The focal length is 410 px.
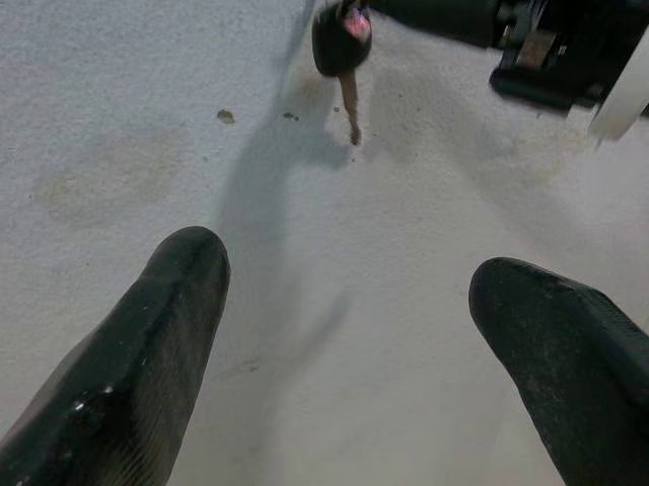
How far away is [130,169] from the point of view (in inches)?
7.99

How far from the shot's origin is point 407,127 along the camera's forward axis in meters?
0.247

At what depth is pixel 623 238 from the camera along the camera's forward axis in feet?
1.248

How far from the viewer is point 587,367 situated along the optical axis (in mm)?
66

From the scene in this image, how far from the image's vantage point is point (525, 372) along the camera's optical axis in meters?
0.082

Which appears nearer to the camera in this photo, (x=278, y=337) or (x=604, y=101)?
(x=604, y=101)

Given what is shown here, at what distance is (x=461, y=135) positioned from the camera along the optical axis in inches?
10.42

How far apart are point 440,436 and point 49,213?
0.432 metres

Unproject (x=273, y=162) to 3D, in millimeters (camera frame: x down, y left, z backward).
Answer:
(-44, 30, -229)

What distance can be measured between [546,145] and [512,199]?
1.75 inches

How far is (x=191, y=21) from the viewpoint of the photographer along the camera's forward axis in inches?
7.14

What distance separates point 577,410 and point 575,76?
0.112 metres

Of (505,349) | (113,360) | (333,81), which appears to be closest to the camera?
(113,360)

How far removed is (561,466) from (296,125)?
0.191 meters

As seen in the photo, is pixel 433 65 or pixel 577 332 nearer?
pixel 577 332

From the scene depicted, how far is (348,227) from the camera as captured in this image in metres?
0.272

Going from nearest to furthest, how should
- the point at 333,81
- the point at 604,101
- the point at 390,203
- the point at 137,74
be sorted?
the point at 604,101, the point at 137,74, the point at 333,81, the point at 390,203

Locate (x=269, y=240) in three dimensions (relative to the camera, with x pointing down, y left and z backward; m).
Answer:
(0.000, 0.036, -0.255)

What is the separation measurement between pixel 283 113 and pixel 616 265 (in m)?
0.366

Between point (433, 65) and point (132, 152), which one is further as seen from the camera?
point (433, 65)

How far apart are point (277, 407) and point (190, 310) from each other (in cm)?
29.2

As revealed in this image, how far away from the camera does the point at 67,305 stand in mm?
227

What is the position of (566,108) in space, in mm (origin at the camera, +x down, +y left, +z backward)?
(-46, -83, -142)
